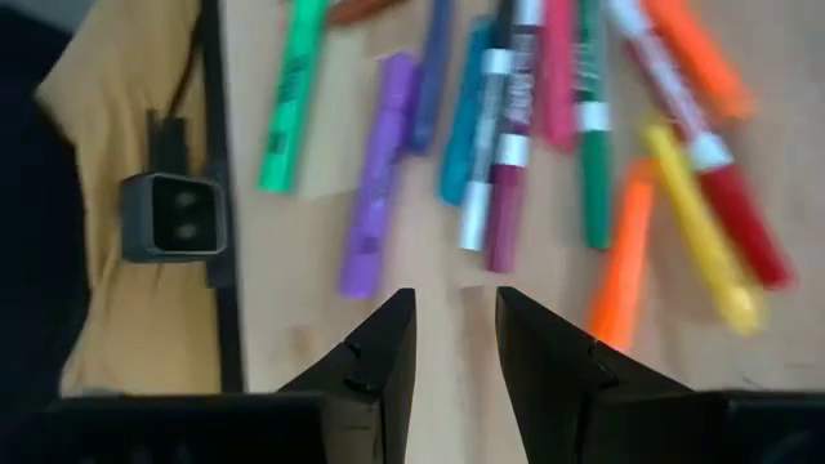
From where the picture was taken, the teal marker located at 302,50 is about 22.6 cm away.
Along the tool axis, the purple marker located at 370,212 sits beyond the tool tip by 10.0 cm.
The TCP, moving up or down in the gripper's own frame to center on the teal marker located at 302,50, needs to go 6.8 cm up.
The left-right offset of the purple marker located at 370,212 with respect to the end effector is 3.4 cm to the left.
